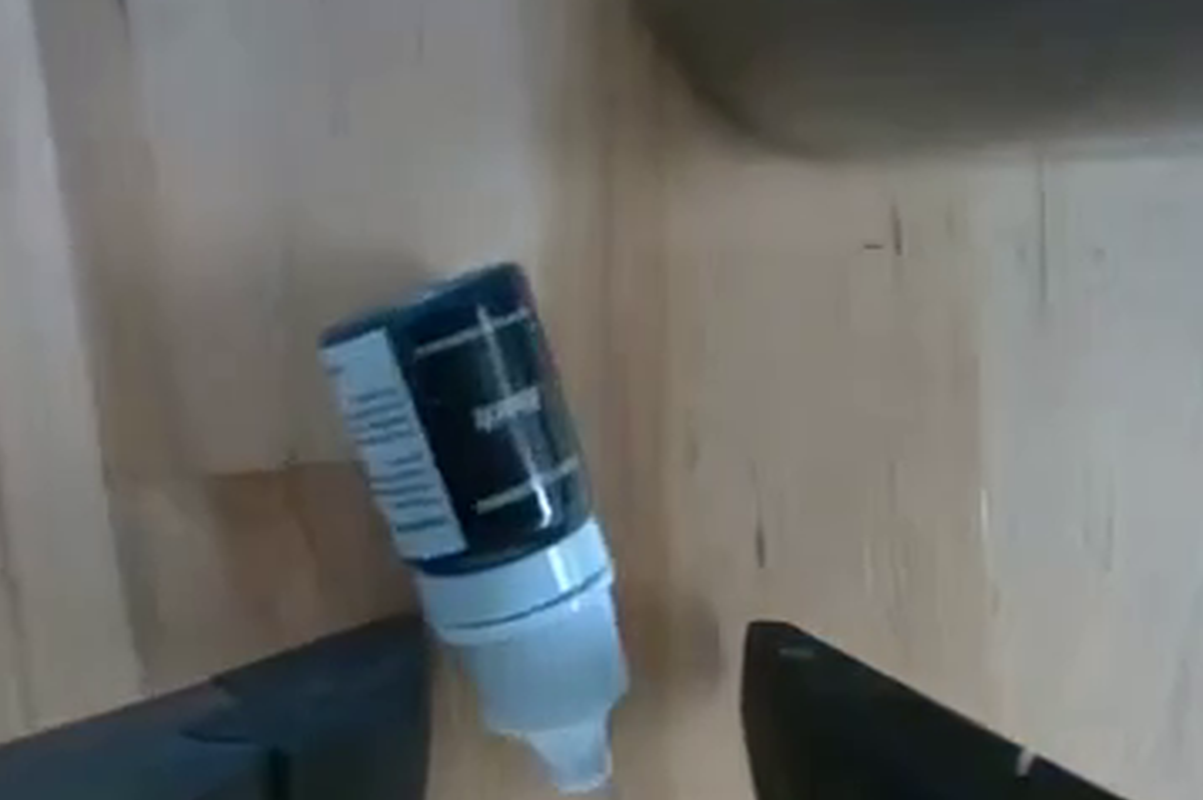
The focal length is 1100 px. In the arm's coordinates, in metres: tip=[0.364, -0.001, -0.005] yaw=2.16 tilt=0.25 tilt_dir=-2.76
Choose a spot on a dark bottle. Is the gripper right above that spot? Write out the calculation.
Dark bottle: pixel (485, 519)
Going straight down, the gripper lands at: (599, 665)
Gap right in the image ≈ -0.012 m
Gap up in the image ≈ 0.016 m
Image right, in the arm's axes = (cos(yaw), sin(yaw)) = (cos(2.16), sin(2.16)) = (-0.556, 0.831)
Image up, in the arm's axes = (-sin(yaw), cos(yaw)) = (-0.831, -0.556)
Move = gap right × image right + gap up × image up = -0.012 × (-0.556, 0.831) + 0.016 × (-0.831, -0.556) = (-0.007, -0.019) m
Goal = tip + move = (0.364, -0.001) + (-0.007, -0.019) = (0.357, -0.020) m
Distance to move = √((-0.007)² + (-0.019)²) = 0.02025 m
Lined up (within 0.02 m)? 0.02025 ≥ 0.02, so no
